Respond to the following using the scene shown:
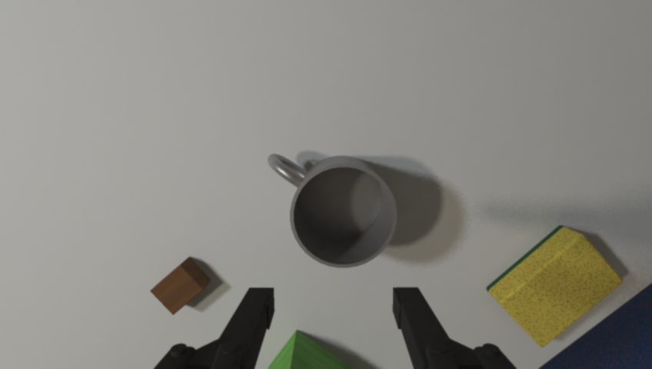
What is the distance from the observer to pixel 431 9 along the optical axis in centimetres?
38.0

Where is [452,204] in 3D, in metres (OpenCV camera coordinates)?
(0.130, 0.020, 0.407)

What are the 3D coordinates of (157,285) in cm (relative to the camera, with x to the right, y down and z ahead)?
(-16.8, 10.1, 39.5)

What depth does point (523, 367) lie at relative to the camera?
1.421 feet

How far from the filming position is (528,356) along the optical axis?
0.431 metres

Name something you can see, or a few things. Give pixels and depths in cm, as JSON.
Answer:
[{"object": "block", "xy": [181, 286], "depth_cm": 39.5}, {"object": "sponge", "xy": [554, 284], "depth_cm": 38.0}, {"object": "mug", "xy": [339, 210], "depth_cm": 40.5}]

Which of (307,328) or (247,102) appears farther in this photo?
(307,328)

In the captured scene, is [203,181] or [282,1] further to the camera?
[203,181]

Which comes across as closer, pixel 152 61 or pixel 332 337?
pixel 152 61

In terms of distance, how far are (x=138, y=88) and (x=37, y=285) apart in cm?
24.0

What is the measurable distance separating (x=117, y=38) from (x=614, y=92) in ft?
1.607

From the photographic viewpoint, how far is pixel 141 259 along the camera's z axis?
0.419 meters

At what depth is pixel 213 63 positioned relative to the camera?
389 mm

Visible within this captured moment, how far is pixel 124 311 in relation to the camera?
42.8 centimetres

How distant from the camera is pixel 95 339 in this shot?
43.3 cm

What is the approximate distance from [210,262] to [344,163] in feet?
0.645

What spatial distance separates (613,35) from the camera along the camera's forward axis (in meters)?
0.382

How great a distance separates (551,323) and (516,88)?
0.759ft
